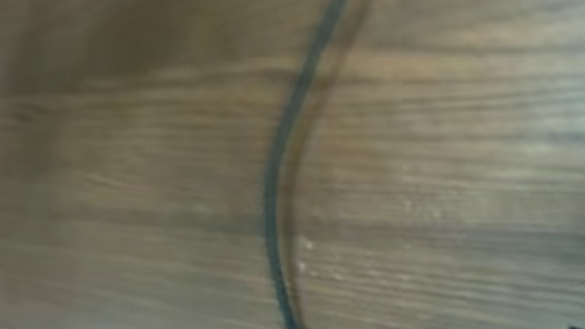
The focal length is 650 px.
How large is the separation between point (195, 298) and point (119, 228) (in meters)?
0.066

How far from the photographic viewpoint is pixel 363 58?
0.858 feet

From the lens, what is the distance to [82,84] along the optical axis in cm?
38.0

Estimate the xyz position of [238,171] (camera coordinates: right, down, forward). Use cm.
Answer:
(-2.5, 0.3, 31.0)

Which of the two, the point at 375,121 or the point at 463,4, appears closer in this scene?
the point at 463,4

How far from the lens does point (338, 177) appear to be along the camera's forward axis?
274mm

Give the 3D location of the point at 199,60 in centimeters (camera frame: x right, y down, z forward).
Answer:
(-4.5, -5.1, 31.9)

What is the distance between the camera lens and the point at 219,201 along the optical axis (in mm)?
319

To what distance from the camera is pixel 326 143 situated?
27.7 centimetres

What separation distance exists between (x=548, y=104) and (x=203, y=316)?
20.2 cm

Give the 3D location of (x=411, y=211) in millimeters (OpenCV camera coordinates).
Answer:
(47, 18, 254)

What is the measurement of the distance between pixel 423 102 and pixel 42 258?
0.936 feet

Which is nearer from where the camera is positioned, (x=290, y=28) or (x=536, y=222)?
(x=536, y=222)

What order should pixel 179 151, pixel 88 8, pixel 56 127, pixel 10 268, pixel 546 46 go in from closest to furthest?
pixel 546 46
pixel 179 151
pixel 88 8
pixel 56 127
pixel 10 268

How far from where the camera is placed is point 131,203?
14.19 inches

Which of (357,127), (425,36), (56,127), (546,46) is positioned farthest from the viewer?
(56,127)

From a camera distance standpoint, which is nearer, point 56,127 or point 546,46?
point 546,46

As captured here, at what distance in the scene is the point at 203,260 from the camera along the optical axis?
329mm

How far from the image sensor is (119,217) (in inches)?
14.48

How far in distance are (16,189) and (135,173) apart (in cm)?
12.3

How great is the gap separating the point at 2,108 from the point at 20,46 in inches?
1.82

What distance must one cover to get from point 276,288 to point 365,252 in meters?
0.053

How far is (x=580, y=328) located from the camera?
0.217 m
